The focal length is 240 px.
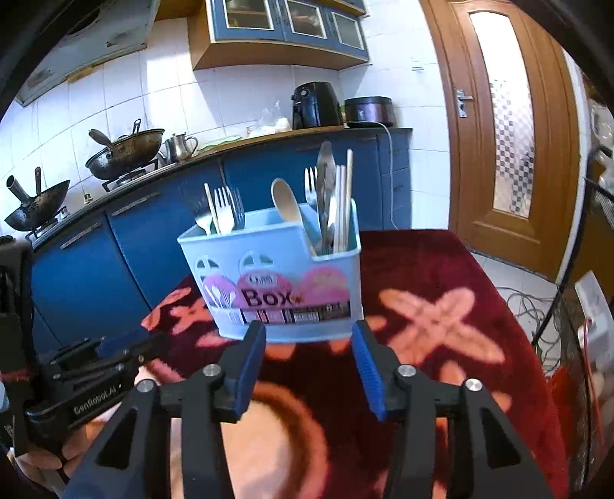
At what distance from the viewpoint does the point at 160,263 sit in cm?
61.1

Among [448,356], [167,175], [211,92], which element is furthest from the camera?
[211,92]

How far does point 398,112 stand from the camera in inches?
48.83

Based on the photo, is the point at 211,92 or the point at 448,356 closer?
the point at 448,356

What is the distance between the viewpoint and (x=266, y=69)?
1.03 m

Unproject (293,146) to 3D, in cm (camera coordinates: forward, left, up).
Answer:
(79.1, 5.2, 44.2)

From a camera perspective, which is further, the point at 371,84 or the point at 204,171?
the point at 371,84

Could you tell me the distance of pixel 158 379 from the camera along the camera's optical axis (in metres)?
0.22

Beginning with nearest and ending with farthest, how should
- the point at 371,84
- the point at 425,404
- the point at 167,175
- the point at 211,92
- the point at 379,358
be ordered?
the point at 425,404 < the point at 379,358 < the point at 167,175 < the point at 211,92 < the point at 371,84

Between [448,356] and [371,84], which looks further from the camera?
[371,84]

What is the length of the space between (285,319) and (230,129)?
120.1cm

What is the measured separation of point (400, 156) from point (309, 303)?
1.38 meters

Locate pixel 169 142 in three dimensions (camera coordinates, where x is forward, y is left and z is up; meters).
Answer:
(0.817, 0.620, 0.554)

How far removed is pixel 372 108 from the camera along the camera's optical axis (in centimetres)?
112.6

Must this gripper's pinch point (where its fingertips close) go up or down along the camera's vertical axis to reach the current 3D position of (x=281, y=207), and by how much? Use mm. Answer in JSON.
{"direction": "up", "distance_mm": 98}

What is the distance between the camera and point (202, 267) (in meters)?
0.24

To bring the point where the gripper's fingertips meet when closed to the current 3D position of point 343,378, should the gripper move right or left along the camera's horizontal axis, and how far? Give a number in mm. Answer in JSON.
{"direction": "right", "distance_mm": 33}

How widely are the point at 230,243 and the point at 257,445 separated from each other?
18.6 centimetres

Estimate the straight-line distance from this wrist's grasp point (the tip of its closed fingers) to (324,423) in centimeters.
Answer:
10.4

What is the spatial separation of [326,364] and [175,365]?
18.6 cm

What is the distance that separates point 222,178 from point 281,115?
580mm

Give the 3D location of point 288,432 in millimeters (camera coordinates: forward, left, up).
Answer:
(163, 16, -141)

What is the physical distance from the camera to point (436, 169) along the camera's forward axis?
1.27 m

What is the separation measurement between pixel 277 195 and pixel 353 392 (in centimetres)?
20.6

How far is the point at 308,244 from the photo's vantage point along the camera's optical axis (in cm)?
21.0

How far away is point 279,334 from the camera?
266 millimetres

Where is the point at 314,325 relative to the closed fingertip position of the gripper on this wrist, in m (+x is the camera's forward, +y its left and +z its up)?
(0.126, -0.007, -0.029)
